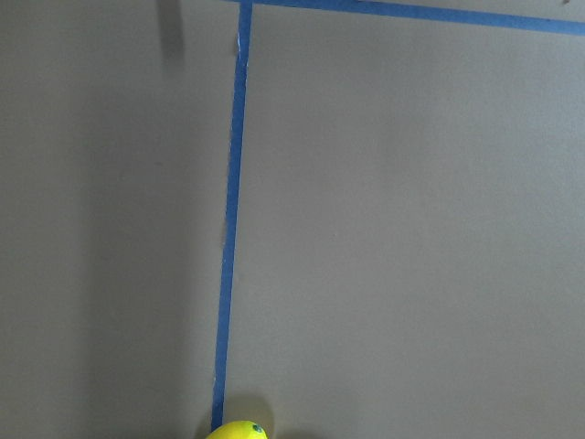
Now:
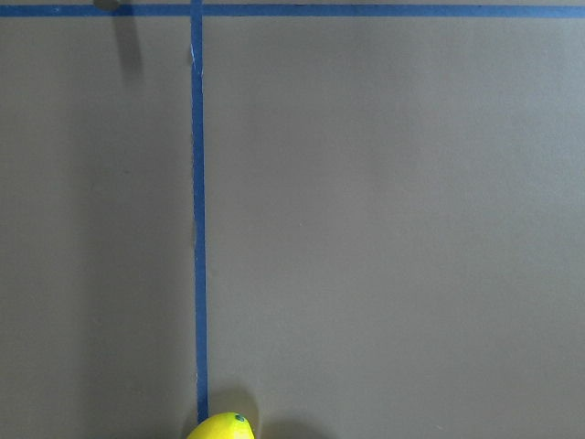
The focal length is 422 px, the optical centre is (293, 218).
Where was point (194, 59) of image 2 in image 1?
[240, 50]
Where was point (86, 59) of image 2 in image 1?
[124, 39]
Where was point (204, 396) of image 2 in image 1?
[220, 401]
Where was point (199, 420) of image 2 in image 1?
[213, 426]
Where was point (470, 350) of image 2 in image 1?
[496, 377]
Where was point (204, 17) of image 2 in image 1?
[254, 5]
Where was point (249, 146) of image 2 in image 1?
[290, 148]
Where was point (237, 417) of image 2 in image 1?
[254, 427]
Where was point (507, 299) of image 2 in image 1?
[540, 329]
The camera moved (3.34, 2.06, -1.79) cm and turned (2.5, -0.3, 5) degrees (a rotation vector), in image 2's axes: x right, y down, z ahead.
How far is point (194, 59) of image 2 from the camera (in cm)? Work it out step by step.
In image 1: (240, 50)
Lens distortion: small
With the camera's turn undone = (240, 50) rotated by (-2.5, 0.3, -5) degrees = (230, 76)
Parallax in x = 230 − 194 = 36 px
Pixels from centre = 230 − 293 = -63 px
Depth = (focal length × move right − pixels from centre × move ahead) / parallax = (422 × 3.34 − (-63) × (-1.79)) / 36 = (1409.48 − 112.77) / 36 = 1296.71 / 36 = 36.0 cm
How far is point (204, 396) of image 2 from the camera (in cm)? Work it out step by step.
In image 1: (220, 401)
Lens distortion: small
With the camera's turn undone = (220, 401) rotated by (-2.5, 0.3, -5) degrees = (238, 429)
Parallax in x = 238 − 204 = 34 px
Pixels from centre = 238 − 293 = -55 px
Depth = (focal length × move right − pixels from centre × move ahead) / parallax = (422 × 3.34 − (-55) × (-1.79)) / 34 = (1409.48 − 98.45) / 34 = 1311.03 / 34 = 38.6 cm
